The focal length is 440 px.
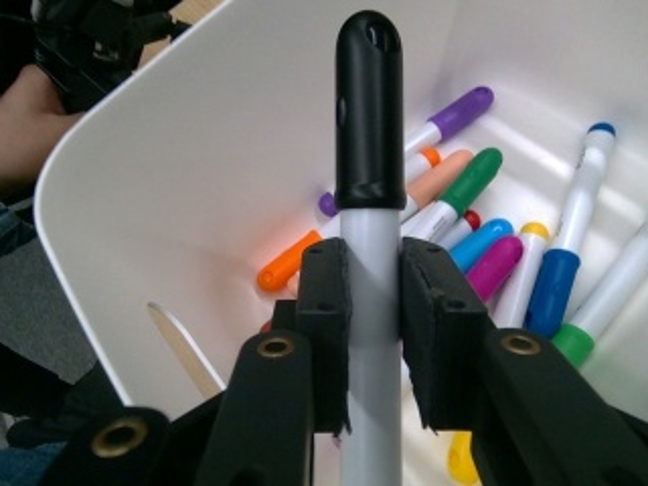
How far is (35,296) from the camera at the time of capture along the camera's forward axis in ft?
3.562

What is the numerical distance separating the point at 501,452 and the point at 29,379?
536 mm

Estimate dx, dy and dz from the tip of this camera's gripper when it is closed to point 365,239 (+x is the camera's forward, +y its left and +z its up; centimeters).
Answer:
(-1.9, 0.2, 0.7)

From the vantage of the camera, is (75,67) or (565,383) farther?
(75,67)

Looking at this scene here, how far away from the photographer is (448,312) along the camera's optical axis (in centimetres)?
7.1

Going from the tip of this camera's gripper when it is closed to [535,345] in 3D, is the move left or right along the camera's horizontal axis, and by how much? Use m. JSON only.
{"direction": "right", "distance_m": 0.022}

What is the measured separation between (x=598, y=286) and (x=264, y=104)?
0.186 m

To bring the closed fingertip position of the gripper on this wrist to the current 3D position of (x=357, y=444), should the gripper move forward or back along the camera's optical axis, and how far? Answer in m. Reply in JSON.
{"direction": "back", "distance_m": 0.022}

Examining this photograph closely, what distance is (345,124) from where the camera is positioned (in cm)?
9.6

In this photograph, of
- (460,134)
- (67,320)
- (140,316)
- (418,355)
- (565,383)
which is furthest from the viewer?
(67,320)

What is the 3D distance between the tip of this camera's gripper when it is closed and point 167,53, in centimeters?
11.4

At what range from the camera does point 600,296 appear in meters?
0.211

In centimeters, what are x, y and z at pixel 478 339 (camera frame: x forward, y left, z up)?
(7.2, -2.5, -1.6)

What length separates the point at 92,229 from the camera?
16.4cm

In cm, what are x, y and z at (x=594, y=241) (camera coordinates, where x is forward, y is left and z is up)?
(23.3, -14.6, 0.1)

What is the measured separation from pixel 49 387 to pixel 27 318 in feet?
2.314

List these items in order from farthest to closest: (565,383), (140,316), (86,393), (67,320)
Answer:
(67,320) → (86,393) → (140,316) → (565,383)

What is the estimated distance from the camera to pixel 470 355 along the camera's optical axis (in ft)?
0.237

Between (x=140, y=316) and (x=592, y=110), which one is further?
(x=592, y=110)

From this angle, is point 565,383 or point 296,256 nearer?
point 565,383

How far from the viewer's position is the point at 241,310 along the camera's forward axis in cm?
25.4

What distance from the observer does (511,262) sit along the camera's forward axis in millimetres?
220

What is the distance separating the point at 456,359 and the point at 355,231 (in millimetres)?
34

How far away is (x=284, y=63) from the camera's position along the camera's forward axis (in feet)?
0.644

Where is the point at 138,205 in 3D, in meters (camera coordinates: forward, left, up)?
(0.188, 0.078, 0.016)

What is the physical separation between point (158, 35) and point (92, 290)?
274 mm

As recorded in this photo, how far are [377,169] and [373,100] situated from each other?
15 millimetres
